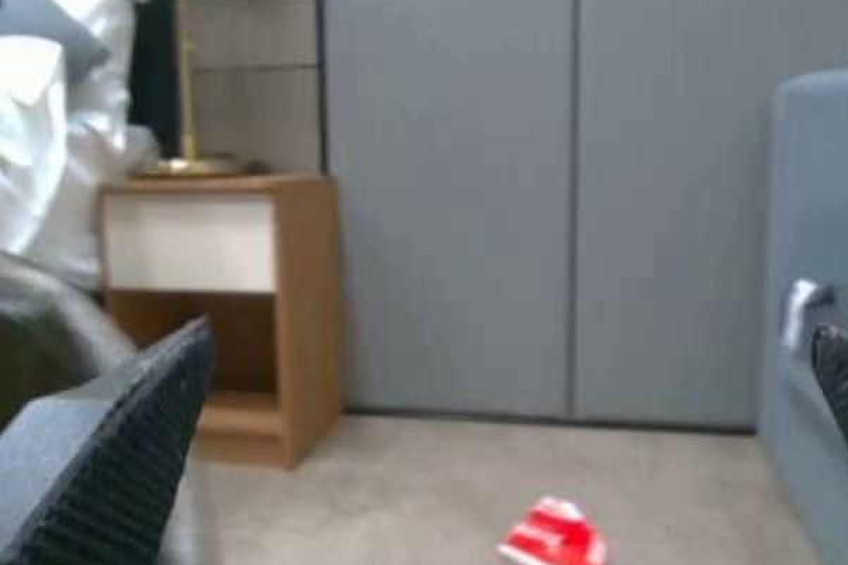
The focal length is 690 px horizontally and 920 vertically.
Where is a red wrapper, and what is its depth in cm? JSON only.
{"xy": [555, 543], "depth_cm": 103.3}
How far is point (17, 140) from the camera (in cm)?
105.5
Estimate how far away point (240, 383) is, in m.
1.64
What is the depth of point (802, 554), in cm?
105.8
